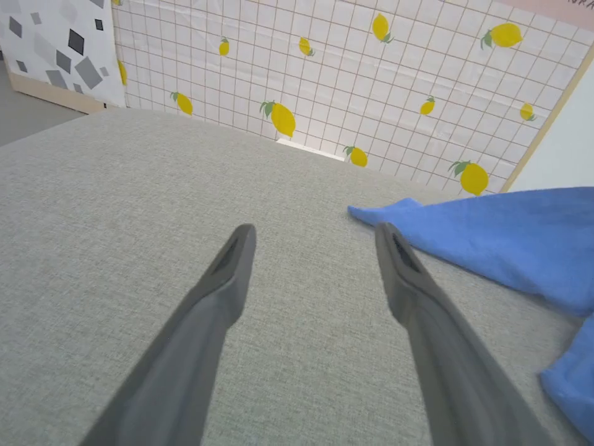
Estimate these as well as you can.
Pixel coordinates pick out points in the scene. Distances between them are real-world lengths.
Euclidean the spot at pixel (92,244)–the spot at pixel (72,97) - 48.4 in
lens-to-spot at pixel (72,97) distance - 43.9 in
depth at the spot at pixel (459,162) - 33.5 in
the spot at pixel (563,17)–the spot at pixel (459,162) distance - 15.3 in
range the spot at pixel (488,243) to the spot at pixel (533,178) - 38.3 in
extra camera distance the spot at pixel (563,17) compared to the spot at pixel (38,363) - 17.6 in
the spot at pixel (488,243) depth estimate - 10.5 in
